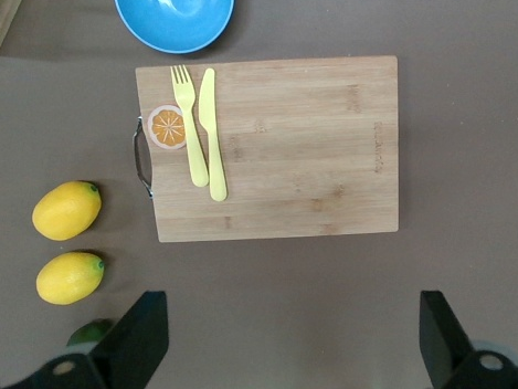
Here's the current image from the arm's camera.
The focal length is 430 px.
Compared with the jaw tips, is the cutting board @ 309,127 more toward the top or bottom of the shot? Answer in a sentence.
The cutting board @ 309,127 is nearer the top of the shot than the jaw tips.
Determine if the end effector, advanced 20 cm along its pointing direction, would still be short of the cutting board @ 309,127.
Yes.
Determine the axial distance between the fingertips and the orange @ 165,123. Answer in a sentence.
The forward offset of the orange @ 165,123 from the gripper's fingertips along the tool axis is 38.4 cm.
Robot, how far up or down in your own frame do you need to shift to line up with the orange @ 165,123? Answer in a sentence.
The up/down move of the end effector in its own frame that lines it up with the orange @ 165,123 is 4.8 cm up.
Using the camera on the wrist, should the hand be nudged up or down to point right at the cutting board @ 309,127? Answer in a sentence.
In the wrist camera frame, the gripper points at the cutting board @ 309,127 by going up.
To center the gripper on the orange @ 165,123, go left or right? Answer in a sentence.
Aligning the TCP with the orange @ 165,123 requires a shift to the left.
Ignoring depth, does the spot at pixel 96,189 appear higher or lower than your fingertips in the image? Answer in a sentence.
The spot at pixel 96,189 is higher in the image.
